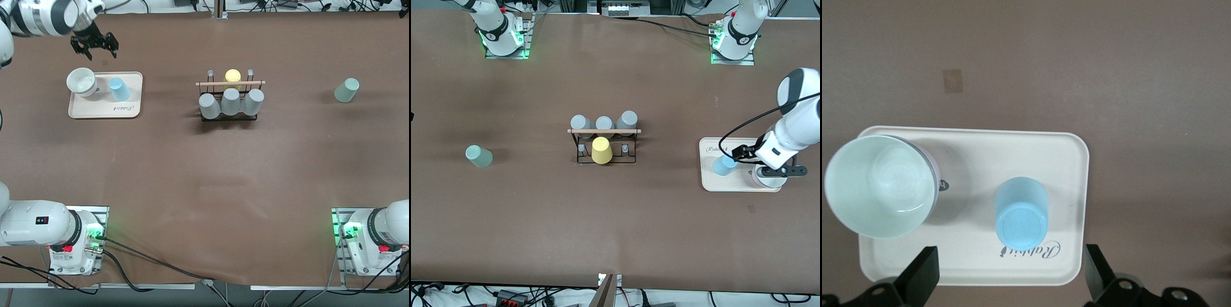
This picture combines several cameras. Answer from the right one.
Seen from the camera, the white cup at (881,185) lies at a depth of 0.32 m.
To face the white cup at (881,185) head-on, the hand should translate 0.18 m to the left and 0.01 m up.
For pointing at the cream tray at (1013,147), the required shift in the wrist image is up.
